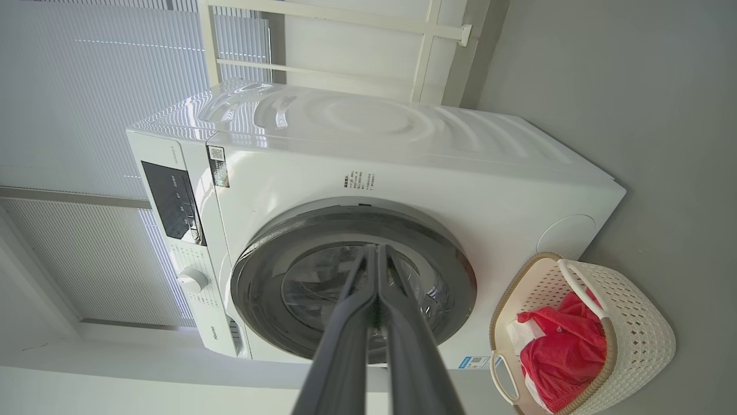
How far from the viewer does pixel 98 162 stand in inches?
54.69

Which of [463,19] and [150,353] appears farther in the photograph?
[150,353]

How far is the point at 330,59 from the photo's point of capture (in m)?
1.102

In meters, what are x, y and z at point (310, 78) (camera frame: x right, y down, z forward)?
(-0.211, -0.507, 1.139)

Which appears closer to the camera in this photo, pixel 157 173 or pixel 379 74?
pixel 157 173

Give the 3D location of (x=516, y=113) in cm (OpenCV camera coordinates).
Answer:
(43.9, -25.8, 79.4)

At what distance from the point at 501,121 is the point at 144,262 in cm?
203.0

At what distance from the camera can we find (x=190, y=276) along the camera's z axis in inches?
21.36

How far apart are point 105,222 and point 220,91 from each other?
150.8 cm

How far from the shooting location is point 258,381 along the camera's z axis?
5.544 ft

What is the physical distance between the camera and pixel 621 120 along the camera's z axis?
1.538ft

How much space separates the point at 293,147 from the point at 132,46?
4.034 ft

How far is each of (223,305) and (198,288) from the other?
2.69 inches

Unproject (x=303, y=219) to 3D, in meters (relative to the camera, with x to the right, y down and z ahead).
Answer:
(-0.086, 0.022, 0.412)

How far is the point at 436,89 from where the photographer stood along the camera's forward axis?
3.722ft

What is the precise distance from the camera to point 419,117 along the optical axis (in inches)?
23.89

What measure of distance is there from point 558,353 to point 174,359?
2195mm

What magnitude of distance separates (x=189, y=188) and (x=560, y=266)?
0.575m

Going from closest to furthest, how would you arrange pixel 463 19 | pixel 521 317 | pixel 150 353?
1. pixel 521 317
2. pixel 463 19
3. pixel 150 353

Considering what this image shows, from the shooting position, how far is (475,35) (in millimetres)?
945

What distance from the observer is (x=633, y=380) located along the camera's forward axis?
32.8 centimetres

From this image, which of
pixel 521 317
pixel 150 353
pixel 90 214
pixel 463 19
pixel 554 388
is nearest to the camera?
pixel 554 388
